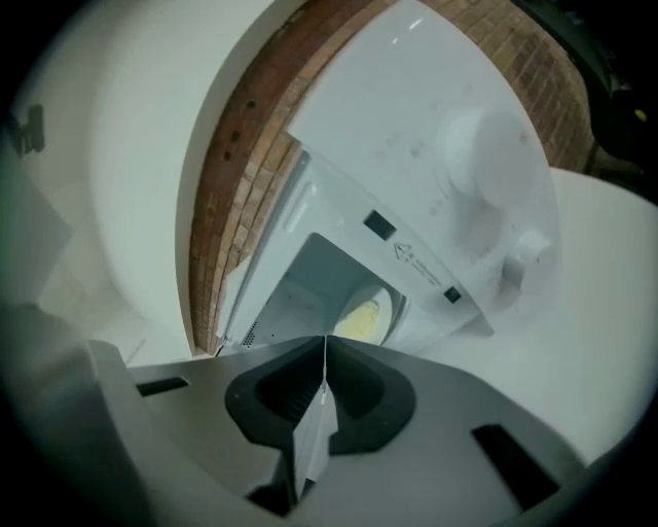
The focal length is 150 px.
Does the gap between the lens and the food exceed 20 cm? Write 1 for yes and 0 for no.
1
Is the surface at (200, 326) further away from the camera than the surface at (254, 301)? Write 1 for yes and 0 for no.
1
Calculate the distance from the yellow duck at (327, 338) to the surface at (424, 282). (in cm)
No yellow duck in view, so I can't say.
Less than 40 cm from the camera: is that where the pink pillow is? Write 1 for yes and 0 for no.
I'd need a view that shows the pink pillow, and this one doesn't.
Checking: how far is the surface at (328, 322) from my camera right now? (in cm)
40 cm
